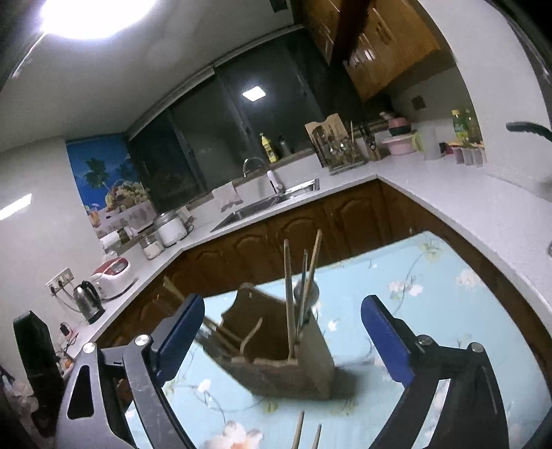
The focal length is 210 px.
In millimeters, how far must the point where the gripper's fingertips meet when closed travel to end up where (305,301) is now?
102

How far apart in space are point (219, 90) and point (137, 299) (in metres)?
1.897

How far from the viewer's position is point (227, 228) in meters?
1.358

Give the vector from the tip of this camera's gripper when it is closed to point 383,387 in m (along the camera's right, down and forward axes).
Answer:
(0.139, 0.170, 0.082)

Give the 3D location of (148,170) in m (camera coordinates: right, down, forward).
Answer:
(-1.531, -0.776, 2.035)

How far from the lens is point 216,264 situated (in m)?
1.487

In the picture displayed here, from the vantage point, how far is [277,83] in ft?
5.032

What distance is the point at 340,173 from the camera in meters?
1.450

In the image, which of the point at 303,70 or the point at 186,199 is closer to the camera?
the point at 303,70

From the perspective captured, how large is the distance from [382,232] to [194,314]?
4.224 feet

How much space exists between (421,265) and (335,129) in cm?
126.7

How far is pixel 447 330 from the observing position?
0.751ft

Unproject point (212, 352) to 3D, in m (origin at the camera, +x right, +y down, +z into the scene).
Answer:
(-0.094, 0.161, 0.254)

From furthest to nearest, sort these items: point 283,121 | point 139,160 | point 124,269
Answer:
point 139,160
point 283,121
point 124,269

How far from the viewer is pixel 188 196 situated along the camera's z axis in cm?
208.7

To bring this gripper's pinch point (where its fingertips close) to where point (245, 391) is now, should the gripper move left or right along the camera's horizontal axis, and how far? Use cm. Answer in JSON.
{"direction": "left", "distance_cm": 6.1}

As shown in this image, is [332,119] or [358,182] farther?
[332,119]

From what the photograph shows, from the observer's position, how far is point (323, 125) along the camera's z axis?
1.341 metres

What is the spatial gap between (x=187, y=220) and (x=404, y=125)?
2069 millimetres

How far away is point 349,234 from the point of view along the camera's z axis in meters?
1.238

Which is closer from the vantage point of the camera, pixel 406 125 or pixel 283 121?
pixel 406 125

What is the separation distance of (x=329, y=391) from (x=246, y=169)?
168.9 cm

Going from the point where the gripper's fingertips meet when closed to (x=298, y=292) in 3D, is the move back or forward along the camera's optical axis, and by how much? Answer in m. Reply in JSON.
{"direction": "forward", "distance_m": 0.104}

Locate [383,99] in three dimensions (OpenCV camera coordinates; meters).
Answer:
(0.891, -1.187, 1.391)

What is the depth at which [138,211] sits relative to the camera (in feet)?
6.241

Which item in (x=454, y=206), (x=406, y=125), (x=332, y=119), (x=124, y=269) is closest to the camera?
(x=454, y=206)

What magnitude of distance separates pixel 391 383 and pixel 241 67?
227.1 centimetres
